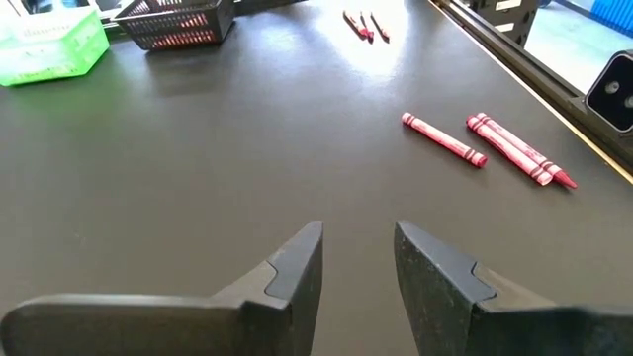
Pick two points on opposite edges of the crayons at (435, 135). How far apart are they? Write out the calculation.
Real size ≈ 8.1 cm
Edges: (401, 116), (485, 164)
Size in pixels = √((485 - 401)² + (164 - 116)²) = 97 px
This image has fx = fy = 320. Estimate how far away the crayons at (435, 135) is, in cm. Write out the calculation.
Distance = focal length · real size / size in pixels = 320 · 8.1 / 97 = 26.7 cm
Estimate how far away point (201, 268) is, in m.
0.21
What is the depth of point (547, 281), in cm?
17.6
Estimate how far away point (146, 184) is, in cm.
27.5
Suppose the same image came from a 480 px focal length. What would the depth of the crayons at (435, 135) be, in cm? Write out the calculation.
Distance = focal length · real size / size in pixels = 480 · 8.1 / 97 = 40.1 cm
